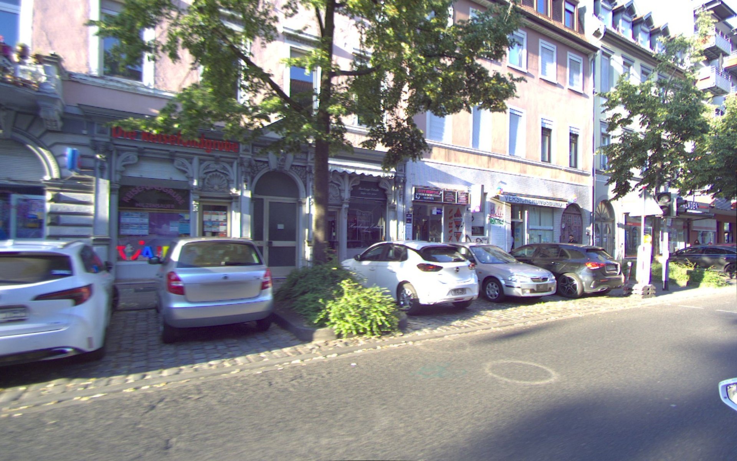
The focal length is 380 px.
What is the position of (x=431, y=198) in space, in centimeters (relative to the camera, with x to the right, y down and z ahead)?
(249, -136, 1554)

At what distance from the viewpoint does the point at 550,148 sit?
19765 millimetres

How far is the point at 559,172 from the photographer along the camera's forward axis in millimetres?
20136

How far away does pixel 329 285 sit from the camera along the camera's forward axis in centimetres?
675

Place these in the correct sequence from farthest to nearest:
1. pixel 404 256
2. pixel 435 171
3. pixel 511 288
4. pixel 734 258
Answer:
pixel 734 258 → pixel 435 171 → pixel 511 288 → pixel 404 256

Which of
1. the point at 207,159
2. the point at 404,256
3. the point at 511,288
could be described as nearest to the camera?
the point at 404,256

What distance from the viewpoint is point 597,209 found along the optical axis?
22673mm

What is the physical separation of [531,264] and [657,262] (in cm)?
900

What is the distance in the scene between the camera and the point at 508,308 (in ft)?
26.4

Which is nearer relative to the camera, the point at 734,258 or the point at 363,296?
the point at 363,296

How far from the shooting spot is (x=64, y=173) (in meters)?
9.42

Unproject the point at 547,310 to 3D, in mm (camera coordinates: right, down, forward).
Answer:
(3654, 1541, 7827)

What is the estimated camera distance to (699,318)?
724 centimetres

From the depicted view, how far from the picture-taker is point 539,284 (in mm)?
8921

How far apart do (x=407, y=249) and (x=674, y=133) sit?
14.7 metres

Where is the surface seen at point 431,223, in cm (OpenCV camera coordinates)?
(291, -46, 1823)

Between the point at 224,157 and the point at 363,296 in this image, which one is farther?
the point at 224,157

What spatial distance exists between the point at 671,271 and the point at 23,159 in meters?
20.5

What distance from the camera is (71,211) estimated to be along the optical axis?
31.4ft

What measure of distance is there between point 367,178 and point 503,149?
7.49 metres

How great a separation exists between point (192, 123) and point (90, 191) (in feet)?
18.0

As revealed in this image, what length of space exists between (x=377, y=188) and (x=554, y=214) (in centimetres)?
1079

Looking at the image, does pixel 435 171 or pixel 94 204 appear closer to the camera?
pixel 94 204
